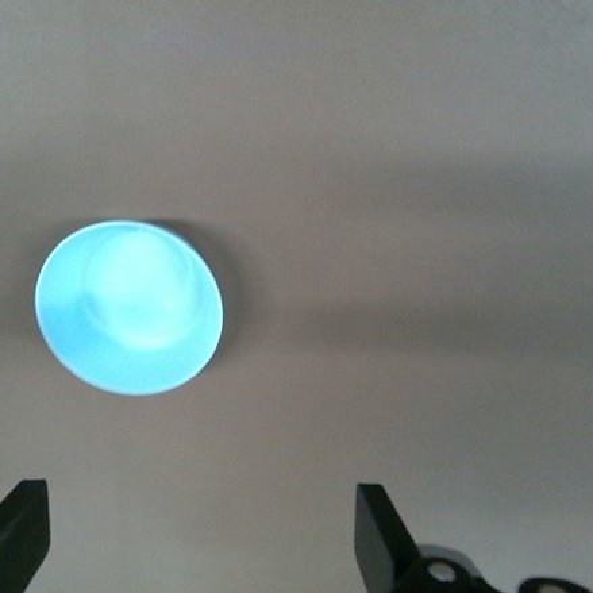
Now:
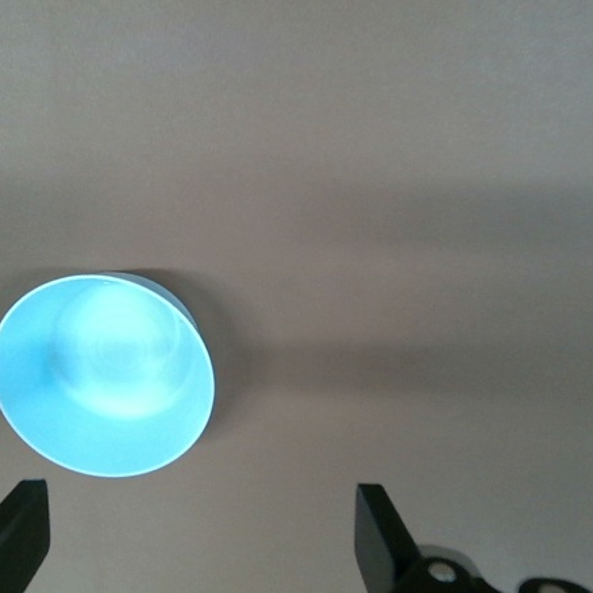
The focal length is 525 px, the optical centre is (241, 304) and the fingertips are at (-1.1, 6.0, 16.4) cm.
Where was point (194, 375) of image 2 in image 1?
[205, 310]
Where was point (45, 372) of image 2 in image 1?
[78, 306]
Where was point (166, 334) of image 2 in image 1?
[183, 275]
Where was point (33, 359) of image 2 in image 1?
[68, 295]
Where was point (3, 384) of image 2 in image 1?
[45, 314]
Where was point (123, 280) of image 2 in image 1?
[148, 226]
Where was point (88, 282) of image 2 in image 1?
[116, 229]
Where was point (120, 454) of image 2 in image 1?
[142, 374]
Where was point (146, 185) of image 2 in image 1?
[167, 147]
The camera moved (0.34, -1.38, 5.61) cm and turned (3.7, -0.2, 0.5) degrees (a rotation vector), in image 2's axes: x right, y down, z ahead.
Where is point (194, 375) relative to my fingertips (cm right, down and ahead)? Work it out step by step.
Same point in image 1: (205, 310)
Lens distortion: small
Corrected for the turn = (205, 310) rotated by (-3.7, 0.2, -0.5) degrees = (207, 344)
Disparity in y = 344 - 375 = -31 px
Pixels from centre = 344 - 304 = 40 px
Depth = (focal length * move down - pixels from centre * move ahead) / disparity = (525 * (-1.38) - 40 * 5.61) / (-31) = (-724.5 - 224.4) / (-31) = -948.9 / (-31) = 30.6 cm
Right of the camera = (x - centre x) * depth / focal length = (194 - 241) * 30.6 / 525 = -2.7 cm
Down from the camera = (y - centre y) * depth / focal length = (375 - 304) * 30.6 / 525 = 4.1 cm
From the fingertips = (right, down, depth) - fingertips = (-2.7, 4.1, 30.6) - (-1.1, 6.0, 16.4) = (-1.6, -1.9, 14.2) cm
Is that point where the fingertips would close? no
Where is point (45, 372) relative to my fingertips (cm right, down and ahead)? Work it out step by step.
Same point in image 1: (78, 306)
Lens distortion: small
Corrected for the turn = (78, 306) rotated by (-3.7, 0.2, -0.5) degrees = (80, 341)
Disparity in x = 80 - 45 = 35 px
Pixels from centre = 80 - 241 = -161 px
Depth = (focal length * move right - pixels from centre * move ahead) / disparity = (525 * 0.34 - (-161) * 5.61) / 35 = (178.5 - (-903.21)) / 35 = 1081.71 / 35 = 30.9 cm
Right of the camera = (x - centre x) * depth / focal length = (45 - 241) * 30.9 / 525 = -11.5 cm
Down from the camera = (y - centre y) * depth / focal length = (372 - 304) * 30.9 / 525 = 4.0 cm
From the fingertips = (right, down, depth) - fingertips = (-11.5, 4.0, 30.9) - (-1.1, 6.0, 16.4) = (-10.4, -2.0, 14.5) cm
Is that point where the fingertips would close? no
